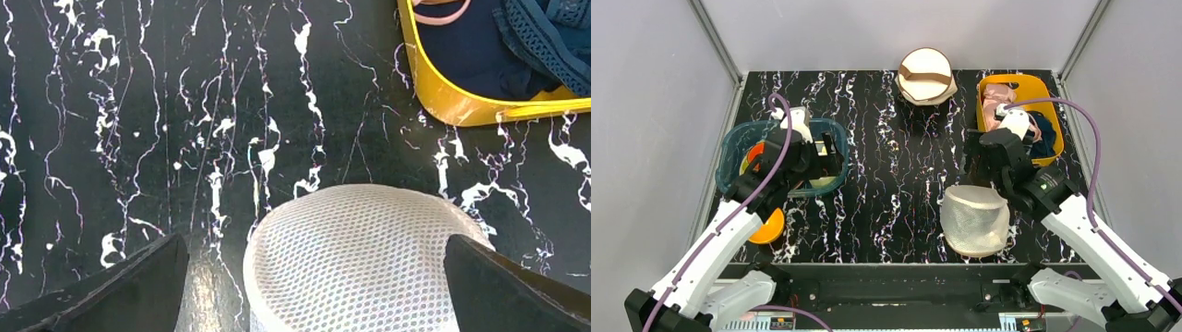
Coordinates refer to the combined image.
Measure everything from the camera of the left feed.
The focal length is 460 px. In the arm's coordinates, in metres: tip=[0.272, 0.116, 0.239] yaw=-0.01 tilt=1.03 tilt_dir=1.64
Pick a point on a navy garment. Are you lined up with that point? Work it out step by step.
Navy garment: pixel (546, 13)
Spot straight below the gripper: (346, 251)
Offset right in the picture ≈ 0.143 m
Offset up in the picture ≈ 0.167 m
Picture right, in the arm's axes = (cos(yaw), sin(yaw)) = (cos(-0.01), sin(-0.01)) = (1.000, -0.010)
Picture up, in the arm's axes = (-sin(yaw), cos(yaw)) = (0.010, 1.000)
Move = offset right * picture right + offset up * picture up = 0.143 * (1.000, -0.010) + 0.167 * (0.010, 1.000) = (0.145, 0.166) m
Target = tip + move = (0.272, 0.116) + (0.145, 0.166) = (0.417, 0.282) m
Distance to move = sqrt(0.145^2 + 0.166^2) = 0.220 m
Lined up (within 0.02 m)? 0.220 >= 0.02, so no
